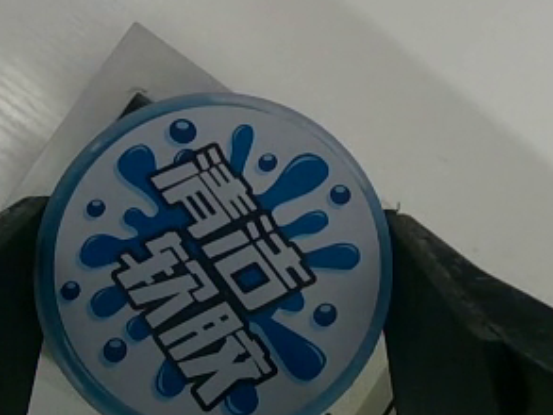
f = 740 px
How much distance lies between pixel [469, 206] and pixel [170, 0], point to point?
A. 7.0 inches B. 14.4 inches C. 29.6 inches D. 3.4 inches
A
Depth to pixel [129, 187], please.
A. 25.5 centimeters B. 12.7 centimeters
B
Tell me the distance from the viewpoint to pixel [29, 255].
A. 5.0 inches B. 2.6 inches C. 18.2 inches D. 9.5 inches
A
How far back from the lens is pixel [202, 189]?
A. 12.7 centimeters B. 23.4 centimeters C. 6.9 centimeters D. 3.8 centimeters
A
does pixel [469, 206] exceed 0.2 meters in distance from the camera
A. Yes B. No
A
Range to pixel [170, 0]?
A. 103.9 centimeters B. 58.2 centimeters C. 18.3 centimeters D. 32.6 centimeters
D
